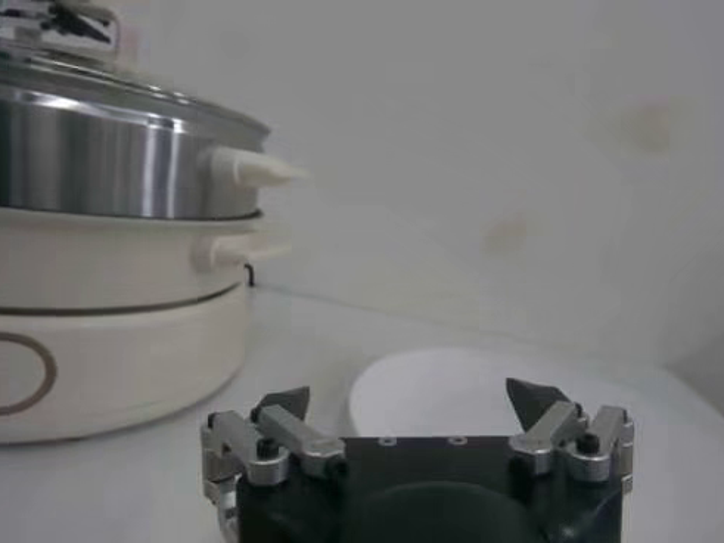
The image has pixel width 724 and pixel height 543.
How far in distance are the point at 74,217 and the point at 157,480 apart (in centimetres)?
16.3

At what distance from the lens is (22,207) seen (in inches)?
10.68

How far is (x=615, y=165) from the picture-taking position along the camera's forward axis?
25.06 inches

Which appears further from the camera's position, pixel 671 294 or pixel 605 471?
pixel 671 294

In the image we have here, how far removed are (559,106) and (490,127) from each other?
9.4 centimetres

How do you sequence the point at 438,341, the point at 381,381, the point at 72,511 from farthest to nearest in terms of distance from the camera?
the point at 438,341 > the point at 381,381 > the point at 72,511

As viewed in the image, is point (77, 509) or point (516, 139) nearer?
point (77, 509)

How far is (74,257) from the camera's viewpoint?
288 mm

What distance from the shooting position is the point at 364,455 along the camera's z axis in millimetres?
158

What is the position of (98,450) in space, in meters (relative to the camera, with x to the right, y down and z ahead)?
(-0.172, 0.117, 0.322)

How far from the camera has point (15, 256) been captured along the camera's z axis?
10.92 inches

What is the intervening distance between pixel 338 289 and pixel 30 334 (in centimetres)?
46.7

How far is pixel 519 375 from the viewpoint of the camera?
0.523 m

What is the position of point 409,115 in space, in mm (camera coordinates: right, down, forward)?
(67, -216, 676)

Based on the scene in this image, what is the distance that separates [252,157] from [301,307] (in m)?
0.368

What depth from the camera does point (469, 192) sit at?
2.212ft

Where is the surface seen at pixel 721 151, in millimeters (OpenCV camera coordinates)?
(475, -159, 613)

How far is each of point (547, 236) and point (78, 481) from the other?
59.3 cm

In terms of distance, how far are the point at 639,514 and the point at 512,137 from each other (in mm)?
483

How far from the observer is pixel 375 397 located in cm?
41.3

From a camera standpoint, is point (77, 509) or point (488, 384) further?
point (488, 384)

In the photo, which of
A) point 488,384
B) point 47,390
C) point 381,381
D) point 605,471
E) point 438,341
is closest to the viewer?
point 605,471

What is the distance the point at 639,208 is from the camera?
640 millimetres
